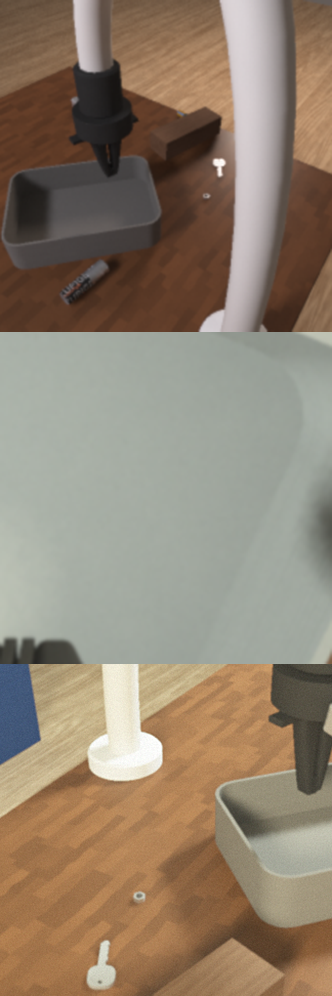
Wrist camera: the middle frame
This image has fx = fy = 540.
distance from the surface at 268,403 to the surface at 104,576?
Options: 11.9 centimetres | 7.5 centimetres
7.5 centimetres

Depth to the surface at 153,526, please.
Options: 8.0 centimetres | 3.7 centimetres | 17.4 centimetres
17.4 centimetres

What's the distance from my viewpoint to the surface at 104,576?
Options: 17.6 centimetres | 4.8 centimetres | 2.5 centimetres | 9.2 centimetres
17.6 centimetres

